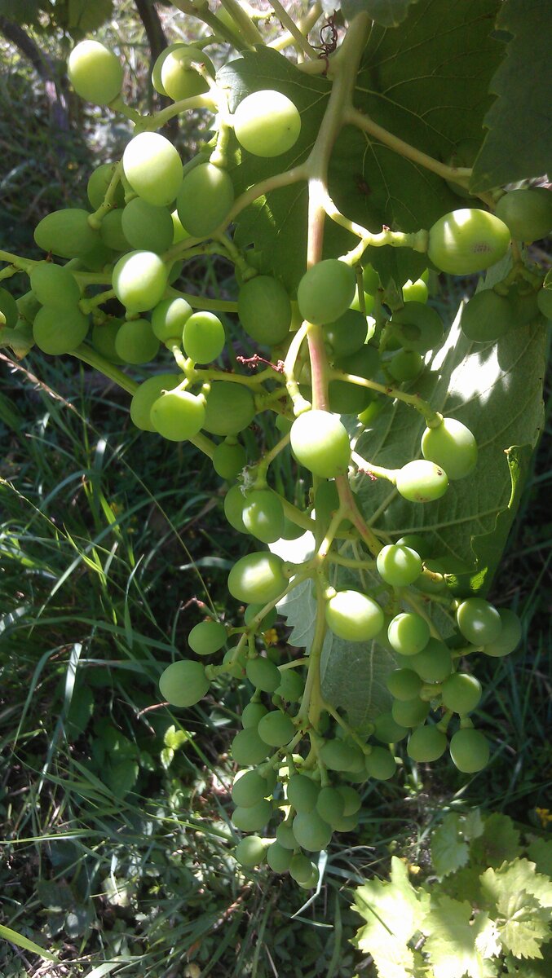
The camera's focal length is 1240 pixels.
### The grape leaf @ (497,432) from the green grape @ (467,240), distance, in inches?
I get 2.6 in.

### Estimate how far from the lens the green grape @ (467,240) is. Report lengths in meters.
It's about 0.239 m away.

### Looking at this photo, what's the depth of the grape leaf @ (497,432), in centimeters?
29.3 cm, roughly.

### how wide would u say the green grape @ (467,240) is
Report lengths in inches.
I'd put it at 0.5 in.

